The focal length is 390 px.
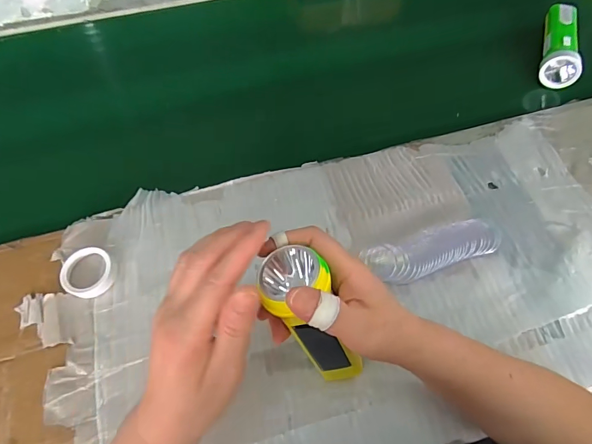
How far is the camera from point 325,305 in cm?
24.8

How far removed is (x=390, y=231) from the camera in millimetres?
439

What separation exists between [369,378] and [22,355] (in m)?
0.34

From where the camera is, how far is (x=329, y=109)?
832mm

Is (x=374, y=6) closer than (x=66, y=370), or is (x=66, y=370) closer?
(x=66, y=370)

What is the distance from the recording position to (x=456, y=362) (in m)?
0.30

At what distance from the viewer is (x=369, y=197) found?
18.16 inches

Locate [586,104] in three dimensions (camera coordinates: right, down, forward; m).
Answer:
(0.376, -0.153, 0.472)

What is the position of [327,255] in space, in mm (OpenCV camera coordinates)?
(24, 25, 288)

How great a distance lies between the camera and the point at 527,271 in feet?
1.37

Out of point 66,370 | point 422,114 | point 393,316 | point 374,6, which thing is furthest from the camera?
point 422,114

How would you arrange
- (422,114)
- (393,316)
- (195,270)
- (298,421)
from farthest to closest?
(422,114)
(298,421)
(393,316)
(195,270)

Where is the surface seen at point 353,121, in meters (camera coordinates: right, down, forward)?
(0.127, -0.217, 0.831)

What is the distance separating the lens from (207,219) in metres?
0.47

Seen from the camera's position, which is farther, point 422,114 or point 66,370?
point 422,114

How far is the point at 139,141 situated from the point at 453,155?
23.83 inches

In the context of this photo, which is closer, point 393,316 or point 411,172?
point 393,316

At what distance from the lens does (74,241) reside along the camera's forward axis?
46.1 cm

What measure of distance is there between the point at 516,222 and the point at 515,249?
0.111 feet

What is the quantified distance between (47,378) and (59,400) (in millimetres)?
26

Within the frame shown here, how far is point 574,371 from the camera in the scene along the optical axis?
366mm

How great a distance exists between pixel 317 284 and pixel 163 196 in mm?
289

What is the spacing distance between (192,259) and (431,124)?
0.66m
